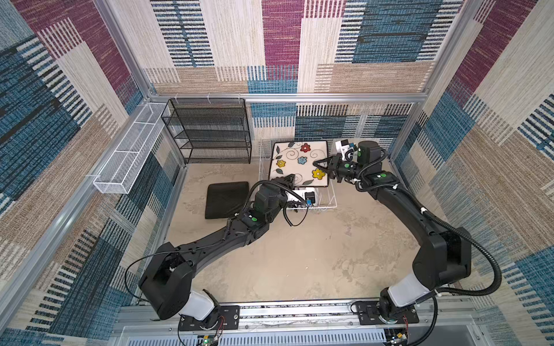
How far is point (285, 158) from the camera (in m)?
0.830
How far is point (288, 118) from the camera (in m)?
1.077
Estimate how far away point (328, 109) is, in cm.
104.6
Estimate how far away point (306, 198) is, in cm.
67.2
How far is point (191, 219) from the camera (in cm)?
101.2
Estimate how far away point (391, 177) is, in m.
0.620
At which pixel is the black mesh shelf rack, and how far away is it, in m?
(209, 130), 1.117 m
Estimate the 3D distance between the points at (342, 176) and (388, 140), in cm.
63.3
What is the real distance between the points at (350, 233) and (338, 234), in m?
0.051
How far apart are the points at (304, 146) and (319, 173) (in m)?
0.141
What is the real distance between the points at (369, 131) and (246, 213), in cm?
84.5
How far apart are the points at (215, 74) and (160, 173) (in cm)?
53.4
